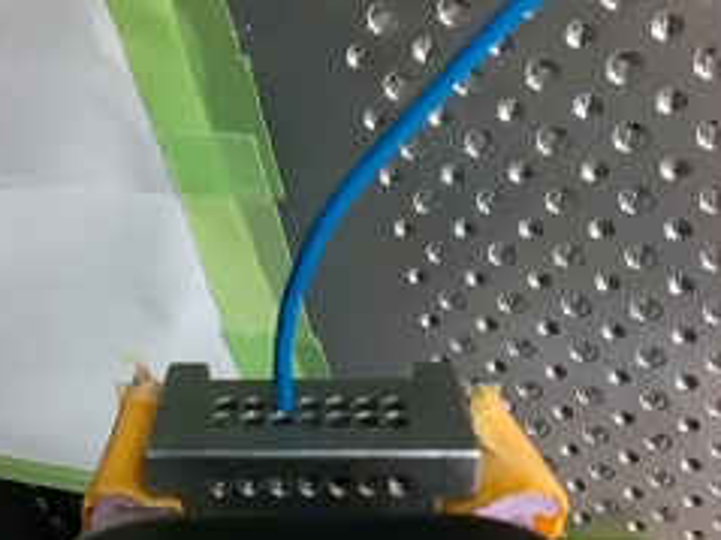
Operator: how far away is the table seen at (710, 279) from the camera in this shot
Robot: About 265 millimetres.
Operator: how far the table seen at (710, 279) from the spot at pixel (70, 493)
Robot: 778 millimetres
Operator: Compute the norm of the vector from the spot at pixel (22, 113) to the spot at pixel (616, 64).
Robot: Around 209 millimetres, point to point.
